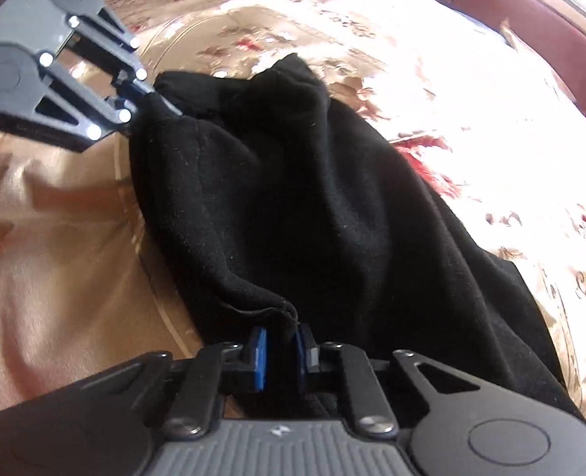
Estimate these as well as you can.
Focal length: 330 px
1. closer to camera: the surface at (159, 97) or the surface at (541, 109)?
surface at (159, 97)
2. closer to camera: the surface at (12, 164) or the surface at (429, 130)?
surface at (12, 164)
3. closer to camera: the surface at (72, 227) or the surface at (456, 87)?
surface at (72, 227)
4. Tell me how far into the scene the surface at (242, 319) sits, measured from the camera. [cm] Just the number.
13.8
